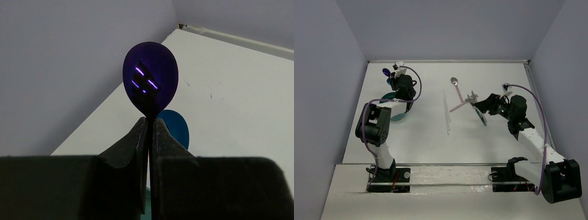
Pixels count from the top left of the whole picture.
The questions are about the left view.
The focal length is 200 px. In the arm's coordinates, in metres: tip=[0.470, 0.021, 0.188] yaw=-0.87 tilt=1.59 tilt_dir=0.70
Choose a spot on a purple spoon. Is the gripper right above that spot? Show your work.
Purple spoon: at (150, 79)
Where the gripper would land: (151, 121)
Error right in the picture ≈ 0.008 m
Error up in the picture ≈ 0.009 m
Picture right, in the arm's axes = (cos(yaw), sin(yaw)) = (cos(-0.87), sin(-0.87)) = (0.645, -0.764)
Picture up, in the arm's axes = (-sin(yaw), cos(yaw)) = (0.764, 0.645)
Move = error right · picture right + error up · picture up = 0.008 · (0.645, -0.764) + 0.009 · (0.764, 0.645) = (0.012, 0.000) m
New position = tip + move = (0.470, 0.021) + (0.012, 0.000) = (0.482, 0.021) m
Length of the move = √(0.012² + 0.000²) = 0.012 m
Lined up (within 0.02 m)? 0.012 < 0.02, so yes
